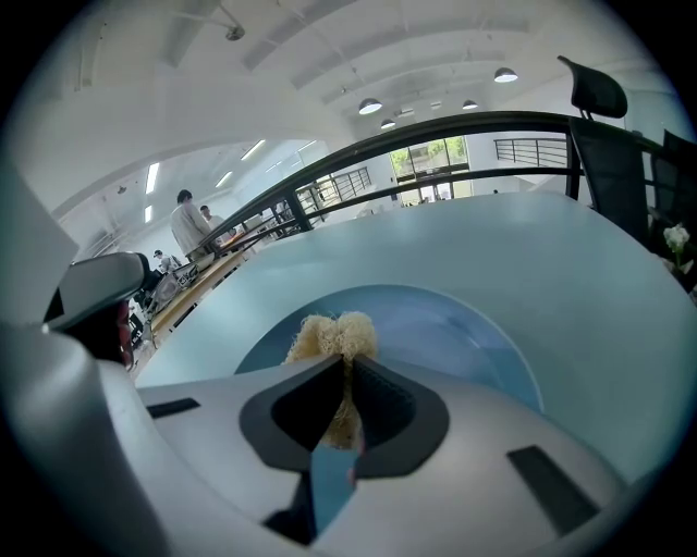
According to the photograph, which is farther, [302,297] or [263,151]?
[263,151]

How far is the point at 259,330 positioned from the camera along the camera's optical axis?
24.0 cm

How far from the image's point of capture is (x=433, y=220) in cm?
35.6

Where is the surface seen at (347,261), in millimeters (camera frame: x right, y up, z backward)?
(1, 20, -329)

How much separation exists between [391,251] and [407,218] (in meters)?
0.182

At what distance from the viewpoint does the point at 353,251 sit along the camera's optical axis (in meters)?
0.362

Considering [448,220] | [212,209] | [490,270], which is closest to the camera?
[490,270]

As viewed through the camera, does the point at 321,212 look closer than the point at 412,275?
No

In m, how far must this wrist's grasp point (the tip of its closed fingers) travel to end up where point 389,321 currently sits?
0.075

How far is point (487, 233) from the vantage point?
0.239 metres

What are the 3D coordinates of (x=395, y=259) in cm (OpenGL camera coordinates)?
(8.5, 2.1, -27.6)

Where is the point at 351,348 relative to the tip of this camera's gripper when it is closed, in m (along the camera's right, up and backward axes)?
(0.010, 0.000, 0.002)

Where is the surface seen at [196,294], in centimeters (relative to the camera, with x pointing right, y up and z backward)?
(-92.7, -14.3, -78.3)

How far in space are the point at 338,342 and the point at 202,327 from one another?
1.398ft

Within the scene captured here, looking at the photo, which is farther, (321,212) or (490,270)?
(321,212)

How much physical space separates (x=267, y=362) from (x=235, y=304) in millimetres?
274

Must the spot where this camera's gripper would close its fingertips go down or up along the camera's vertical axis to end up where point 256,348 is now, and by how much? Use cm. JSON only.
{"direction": "down", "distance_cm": 3.7}

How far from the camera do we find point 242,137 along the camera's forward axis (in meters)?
2.018

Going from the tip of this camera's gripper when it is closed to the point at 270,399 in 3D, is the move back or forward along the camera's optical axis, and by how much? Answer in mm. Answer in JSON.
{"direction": "back", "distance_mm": 54}

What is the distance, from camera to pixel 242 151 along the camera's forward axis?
3.661 meters

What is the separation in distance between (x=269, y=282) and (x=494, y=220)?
1.763ft

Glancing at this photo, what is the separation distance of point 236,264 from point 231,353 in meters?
1.094

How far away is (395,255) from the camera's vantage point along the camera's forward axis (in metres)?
0.288

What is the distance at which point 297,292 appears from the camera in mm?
300

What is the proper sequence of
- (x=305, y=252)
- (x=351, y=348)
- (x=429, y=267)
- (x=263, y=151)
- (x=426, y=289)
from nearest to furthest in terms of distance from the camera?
(x=351, y=348)
(x=426, y=289)
(x=429, y=267)
(x=305, y=252)
(x=263, y=151)

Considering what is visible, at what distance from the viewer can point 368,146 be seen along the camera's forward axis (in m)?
0.573

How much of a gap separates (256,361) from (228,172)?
21.557 feet
